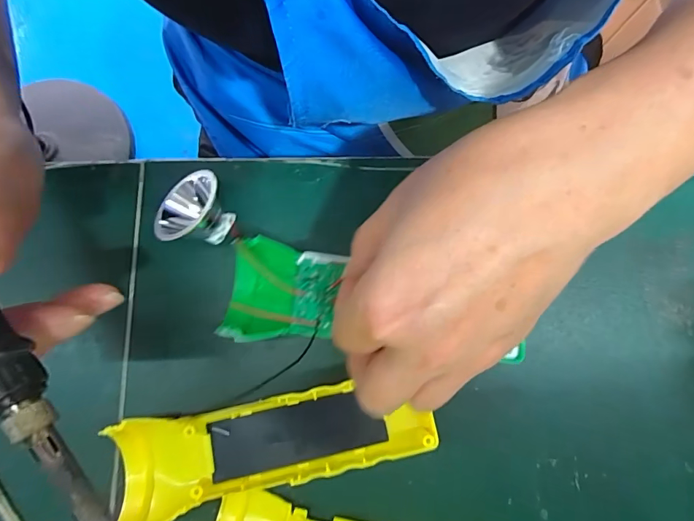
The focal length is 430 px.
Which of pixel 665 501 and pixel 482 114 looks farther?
pixel 482 114

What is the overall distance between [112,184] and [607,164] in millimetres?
264

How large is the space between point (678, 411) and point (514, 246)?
18.8 centimetres

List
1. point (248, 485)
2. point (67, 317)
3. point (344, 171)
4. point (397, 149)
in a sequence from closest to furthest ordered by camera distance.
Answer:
1. point (67, 317)
2. point (248, 485)
3. point (344, 171)
4. point (397, 149)

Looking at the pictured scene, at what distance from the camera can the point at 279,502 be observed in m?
0.229

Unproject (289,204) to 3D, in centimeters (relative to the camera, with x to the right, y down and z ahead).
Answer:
(-3.4, -3.4, 26.1)

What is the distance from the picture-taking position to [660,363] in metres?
0.239

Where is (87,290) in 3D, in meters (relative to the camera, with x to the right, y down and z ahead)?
(-0.106, 0.012, 0.186)

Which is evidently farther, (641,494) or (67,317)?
(641,494)

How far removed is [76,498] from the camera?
0.139m

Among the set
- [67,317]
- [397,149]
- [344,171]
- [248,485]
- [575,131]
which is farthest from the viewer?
[397,149]

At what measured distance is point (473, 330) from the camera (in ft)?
0.483

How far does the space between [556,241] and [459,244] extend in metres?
0.031

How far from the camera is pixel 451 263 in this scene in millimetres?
138

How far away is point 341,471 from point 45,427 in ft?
0.427

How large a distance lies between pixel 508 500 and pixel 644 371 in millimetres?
106

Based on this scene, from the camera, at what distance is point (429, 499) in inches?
9.15

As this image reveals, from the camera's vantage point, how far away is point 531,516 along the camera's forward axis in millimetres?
228

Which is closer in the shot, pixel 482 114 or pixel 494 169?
pixel 494 169

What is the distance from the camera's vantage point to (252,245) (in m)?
0.232

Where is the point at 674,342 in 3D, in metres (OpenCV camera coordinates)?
(0.191, 0.048, 0.241)

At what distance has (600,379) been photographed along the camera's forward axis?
9.36 inches
